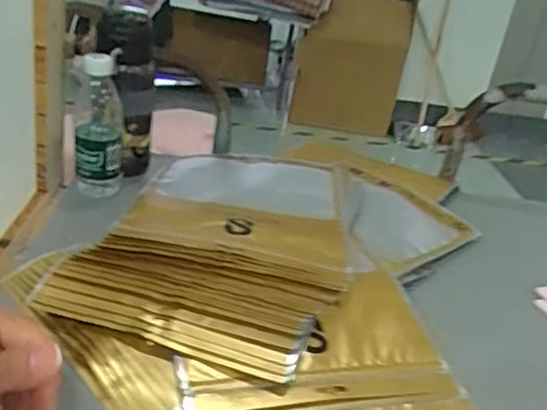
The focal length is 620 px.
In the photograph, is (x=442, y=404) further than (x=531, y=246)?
No

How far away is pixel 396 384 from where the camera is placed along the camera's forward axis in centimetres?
54.1

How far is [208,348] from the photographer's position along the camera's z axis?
52.5 centimetres

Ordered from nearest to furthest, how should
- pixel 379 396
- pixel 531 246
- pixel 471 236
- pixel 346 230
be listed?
pixel 379 396 < pixel 346 230 < pixel 471 236 < pixel 531 246

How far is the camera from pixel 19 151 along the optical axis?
0.768 m

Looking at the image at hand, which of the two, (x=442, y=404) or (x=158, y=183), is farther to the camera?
(x=158, y=183)

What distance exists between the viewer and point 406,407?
52.5 centimetres

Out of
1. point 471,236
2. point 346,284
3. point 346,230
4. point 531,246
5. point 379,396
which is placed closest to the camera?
point 379,396

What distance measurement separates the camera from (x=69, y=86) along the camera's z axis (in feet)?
2.515

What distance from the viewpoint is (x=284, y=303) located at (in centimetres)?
56.8

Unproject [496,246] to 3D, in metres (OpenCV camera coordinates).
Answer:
(0.355, 0.067, 0.997)

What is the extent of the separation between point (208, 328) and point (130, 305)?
0.074 m

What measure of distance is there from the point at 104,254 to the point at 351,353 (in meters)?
0.249

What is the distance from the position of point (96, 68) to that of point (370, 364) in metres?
0.442

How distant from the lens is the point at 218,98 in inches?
37.82

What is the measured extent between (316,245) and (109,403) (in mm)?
270

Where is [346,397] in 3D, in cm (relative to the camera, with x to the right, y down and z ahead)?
(6.0, 16.0, 51.4)

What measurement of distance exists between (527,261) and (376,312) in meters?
0.513

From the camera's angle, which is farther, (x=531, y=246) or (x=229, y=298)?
(x=531, y=246)

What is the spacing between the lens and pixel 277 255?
0.621 metres

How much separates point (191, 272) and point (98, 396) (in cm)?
14.1

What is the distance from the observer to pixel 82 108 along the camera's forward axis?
773mm

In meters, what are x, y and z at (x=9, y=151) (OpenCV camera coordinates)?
(-0.330, -0.067, 0.773)
